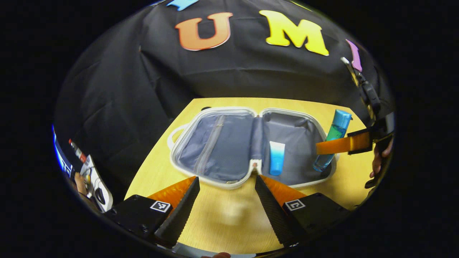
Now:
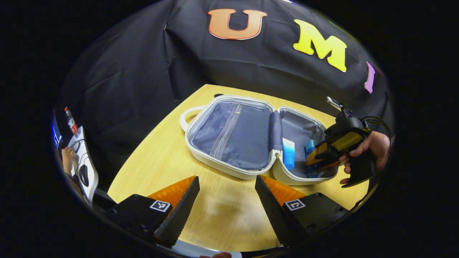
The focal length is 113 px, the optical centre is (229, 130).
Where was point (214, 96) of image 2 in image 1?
[201, 110]
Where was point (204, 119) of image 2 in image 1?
[188, 137]
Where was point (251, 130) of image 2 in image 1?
[233, 140]
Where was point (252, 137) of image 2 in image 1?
[234, 147]
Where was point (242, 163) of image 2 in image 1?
[222, 175]
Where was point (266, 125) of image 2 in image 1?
[248, 133]
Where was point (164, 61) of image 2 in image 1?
[149, 84]
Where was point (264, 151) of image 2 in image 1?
[244, 161]
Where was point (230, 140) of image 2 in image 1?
[211, 154]
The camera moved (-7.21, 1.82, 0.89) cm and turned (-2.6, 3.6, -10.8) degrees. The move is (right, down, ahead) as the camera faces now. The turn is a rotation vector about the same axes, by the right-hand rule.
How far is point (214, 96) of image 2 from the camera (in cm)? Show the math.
In image 1: (201, 110)
Lens distortion: too large to triangulate
Depth ≈ 50.4 cm
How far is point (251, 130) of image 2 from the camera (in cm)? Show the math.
In image 1: (233, 140)
Lens distortion: small
With the camera's turn undone = (233, 140) rotated by (2.6, -3.6, 10.8) degrees = (224, 135)
Parallax in x = 224 - 251 = -27 px
Pixels from centre = 224 - 229 = -5 px
Depth = (focal length · move right - pixels from centre · move ahead) / parallax = (113 · (-7.21) - (-5) · 0.89) / (-27) = (-814.73 - (-4.45)) / (-27) = -810.28 / (-27) = 30.0 cm
